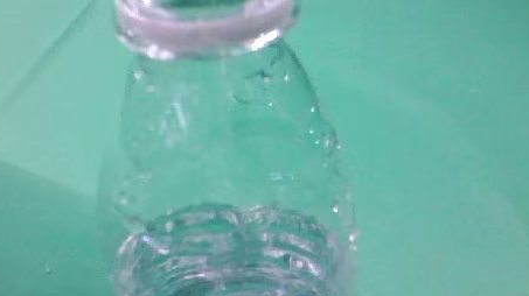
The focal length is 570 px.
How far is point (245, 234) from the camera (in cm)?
27.4
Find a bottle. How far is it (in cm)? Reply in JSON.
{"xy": [224, 198], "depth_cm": 29.6}
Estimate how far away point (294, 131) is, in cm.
33.5
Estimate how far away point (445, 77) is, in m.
0.360
